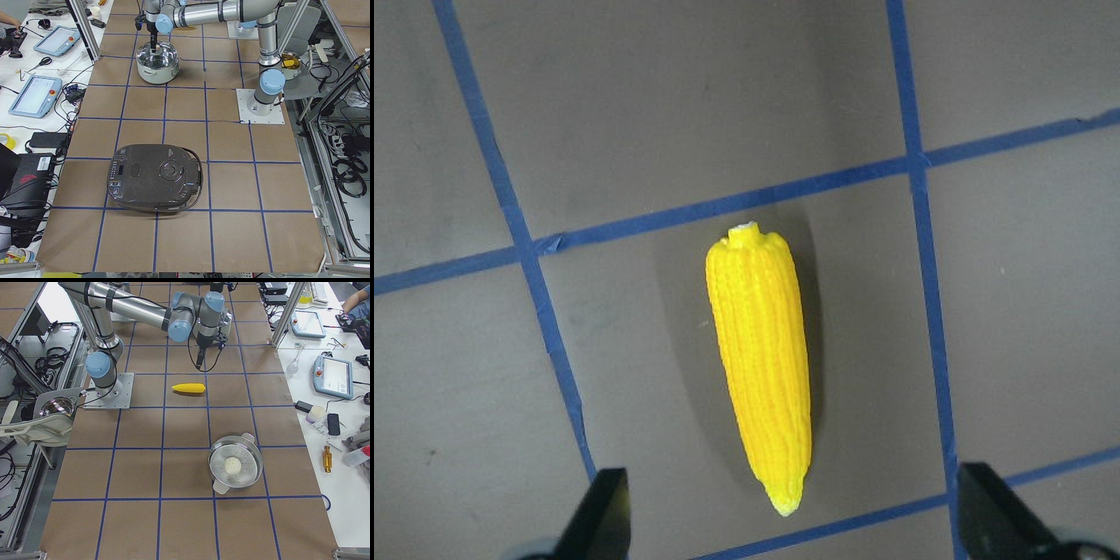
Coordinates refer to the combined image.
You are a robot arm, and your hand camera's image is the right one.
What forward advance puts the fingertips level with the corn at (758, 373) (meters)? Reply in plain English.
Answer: The forward offset of the corn at (758, 373) from the gripper's fingertips along the gripper's axis is 0.139 meters.
